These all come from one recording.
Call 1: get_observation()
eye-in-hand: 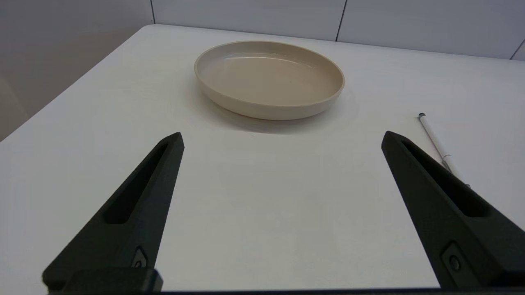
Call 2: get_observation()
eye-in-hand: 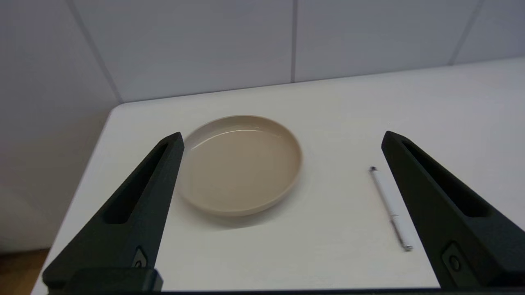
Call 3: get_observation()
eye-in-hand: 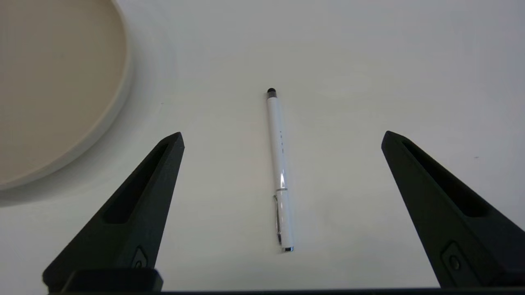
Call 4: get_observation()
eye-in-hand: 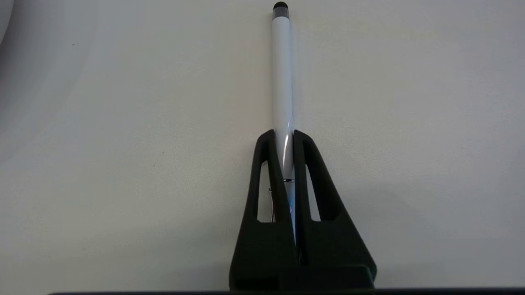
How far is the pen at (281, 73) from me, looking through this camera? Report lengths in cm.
around 13.2 centimetres
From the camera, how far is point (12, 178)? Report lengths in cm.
around 12.9 centimetres
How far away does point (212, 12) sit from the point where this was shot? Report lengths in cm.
around 14.2 centimetres
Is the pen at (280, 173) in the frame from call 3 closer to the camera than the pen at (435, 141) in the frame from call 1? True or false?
true
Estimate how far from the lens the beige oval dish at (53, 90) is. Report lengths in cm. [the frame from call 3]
around 23.1 centimetres
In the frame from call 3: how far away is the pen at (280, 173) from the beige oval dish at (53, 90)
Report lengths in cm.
around 21.2 centimetres
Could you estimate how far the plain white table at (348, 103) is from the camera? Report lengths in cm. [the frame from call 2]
around 57.5 centimetres
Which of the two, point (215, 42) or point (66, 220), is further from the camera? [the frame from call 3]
point (215, 42)
